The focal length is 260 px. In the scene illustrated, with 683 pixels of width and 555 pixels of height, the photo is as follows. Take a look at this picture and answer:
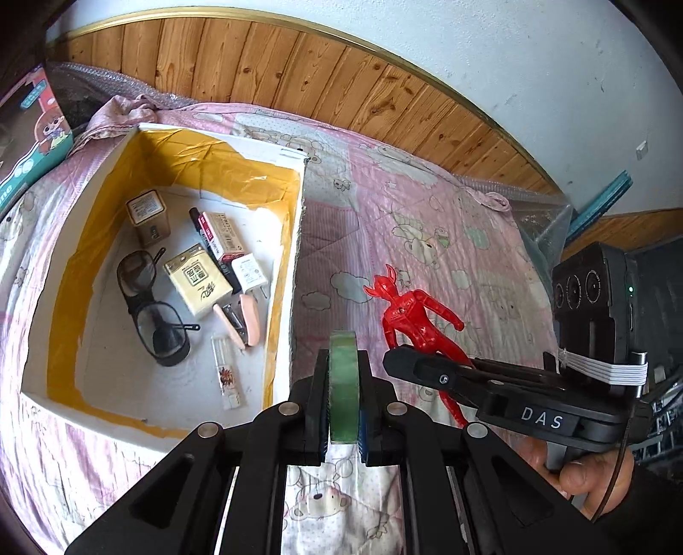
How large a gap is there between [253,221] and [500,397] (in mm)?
344

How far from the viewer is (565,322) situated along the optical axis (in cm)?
13.3

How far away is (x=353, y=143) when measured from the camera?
0.517m

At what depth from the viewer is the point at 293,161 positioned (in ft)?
0.894

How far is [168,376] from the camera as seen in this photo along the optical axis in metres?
0.222

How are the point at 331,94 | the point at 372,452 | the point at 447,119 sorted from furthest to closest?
1. the point at 447,119
2. the point at 331,94
3. the point at 372,452

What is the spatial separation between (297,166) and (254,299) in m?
0.161

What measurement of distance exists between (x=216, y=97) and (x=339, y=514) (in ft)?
2.365

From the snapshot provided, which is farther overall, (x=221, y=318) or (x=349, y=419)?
(x=221, y=318)

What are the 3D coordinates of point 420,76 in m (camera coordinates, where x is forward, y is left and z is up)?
(0.382, -0.161, 0.429)

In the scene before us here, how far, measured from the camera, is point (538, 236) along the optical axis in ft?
2.702

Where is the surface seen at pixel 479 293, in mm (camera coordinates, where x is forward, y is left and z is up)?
(494, -288, -8)

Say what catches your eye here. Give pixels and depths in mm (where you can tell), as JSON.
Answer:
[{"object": "pink quilt", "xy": [427, 239], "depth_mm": 485}, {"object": "tissue pack", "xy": [197, 282], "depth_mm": 253}, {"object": "charger", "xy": [250, 271], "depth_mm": 291}, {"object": "white box", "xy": [299, 239]}, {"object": "green tape roll", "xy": [342, 384], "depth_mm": 87}]

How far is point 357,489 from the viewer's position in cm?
25.0

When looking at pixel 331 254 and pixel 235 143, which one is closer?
pixel 235 143

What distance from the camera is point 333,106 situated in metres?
0.453

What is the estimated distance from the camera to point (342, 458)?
26.3cm

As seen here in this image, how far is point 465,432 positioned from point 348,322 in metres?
0.279
